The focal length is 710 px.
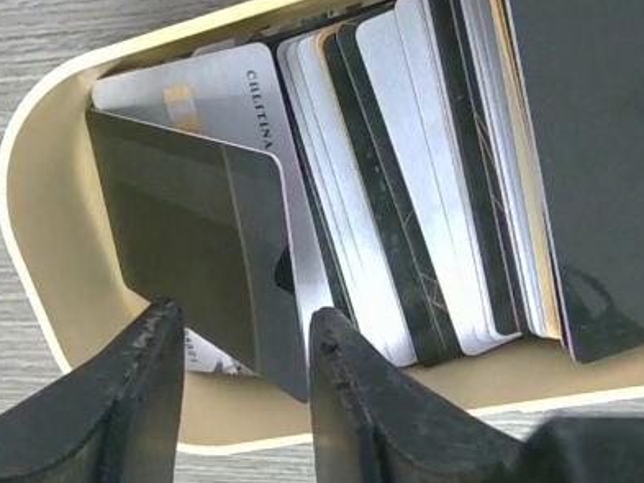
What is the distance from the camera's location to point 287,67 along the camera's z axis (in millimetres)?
155

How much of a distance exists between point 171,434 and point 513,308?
0.283 ft

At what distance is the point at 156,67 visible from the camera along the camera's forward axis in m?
0.159

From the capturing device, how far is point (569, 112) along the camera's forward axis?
14.0 centimetres

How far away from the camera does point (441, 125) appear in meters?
0.156

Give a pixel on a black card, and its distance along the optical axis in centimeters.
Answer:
(190, 220), 16.1 centimeters

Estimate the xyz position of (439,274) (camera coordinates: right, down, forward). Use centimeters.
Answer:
(2.7, 0.8, 16.8)

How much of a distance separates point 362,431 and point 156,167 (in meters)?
0.099

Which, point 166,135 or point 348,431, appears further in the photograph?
point 166,135

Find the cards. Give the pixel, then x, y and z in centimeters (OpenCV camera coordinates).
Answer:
(444,162), at (2.7, -1.7, 15.9)

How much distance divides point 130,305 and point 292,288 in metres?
0.063

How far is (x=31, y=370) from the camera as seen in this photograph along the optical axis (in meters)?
0.231

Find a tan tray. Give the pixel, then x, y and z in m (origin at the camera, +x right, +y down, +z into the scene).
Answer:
(10,179), at (-0.069, -0.014, 0.151)

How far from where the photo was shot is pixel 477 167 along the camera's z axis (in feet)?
0.520

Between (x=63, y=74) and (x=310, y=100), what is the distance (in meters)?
0.054

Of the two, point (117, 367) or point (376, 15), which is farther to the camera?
point (376, 15)

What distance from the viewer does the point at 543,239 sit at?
0.510ft

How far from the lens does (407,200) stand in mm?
162

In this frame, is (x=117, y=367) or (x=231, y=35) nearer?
(x=117, y=367)

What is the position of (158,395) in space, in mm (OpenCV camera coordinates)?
(-25, 24, 108)
